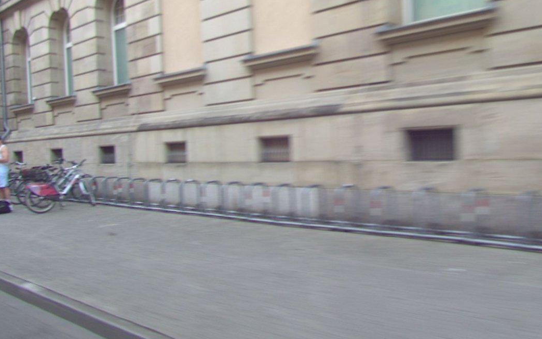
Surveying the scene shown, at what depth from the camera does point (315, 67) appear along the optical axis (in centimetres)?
931

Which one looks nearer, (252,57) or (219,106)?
(252,57)

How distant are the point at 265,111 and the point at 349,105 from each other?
217cm

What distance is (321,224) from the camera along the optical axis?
8513 millimetres

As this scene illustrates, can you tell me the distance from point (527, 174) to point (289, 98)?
4.72m

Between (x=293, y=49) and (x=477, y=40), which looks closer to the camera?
(x=477, y=40)

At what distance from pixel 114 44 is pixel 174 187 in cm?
568

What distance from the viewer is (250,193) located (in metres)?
10.3

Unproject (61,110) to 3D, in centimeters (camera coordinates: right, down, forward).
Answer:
(-668, -187, 1757)

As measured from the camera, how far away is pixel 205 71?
1163 centimetres

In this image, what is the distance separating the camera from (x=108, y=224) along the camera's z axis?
10456mm

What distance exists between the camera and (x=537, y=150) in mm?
6228

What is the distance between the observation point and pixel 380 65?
8.24 metres

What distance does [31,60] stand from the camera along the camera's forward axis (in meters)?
20.4

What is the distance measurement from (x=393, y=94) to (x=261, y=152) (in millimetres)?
3174

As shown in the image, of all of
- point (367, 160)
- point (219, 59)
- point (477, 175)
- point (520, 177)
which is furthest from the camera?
point (219, 59)

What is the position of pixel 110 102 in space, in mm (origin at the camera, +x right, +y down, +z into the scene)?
(-4443, -1843, 15089)

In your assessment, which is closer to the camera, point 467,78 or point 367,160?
point 467,78

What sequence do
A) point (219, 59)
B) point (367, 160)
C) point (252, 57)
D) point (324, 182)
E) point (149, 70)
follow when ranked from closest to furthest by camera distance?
point (367, 160) < point (324, 182) < point (252, 57) < point (219, 59) < point (149, 70)

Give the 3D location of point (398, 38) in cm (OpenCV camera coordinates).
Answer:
(200, -200, 787)

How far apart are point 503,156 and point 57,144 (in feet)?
47.1

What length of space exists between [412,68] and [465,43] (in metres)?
0.97

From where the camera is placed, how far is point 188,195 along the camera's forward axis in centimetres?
1188
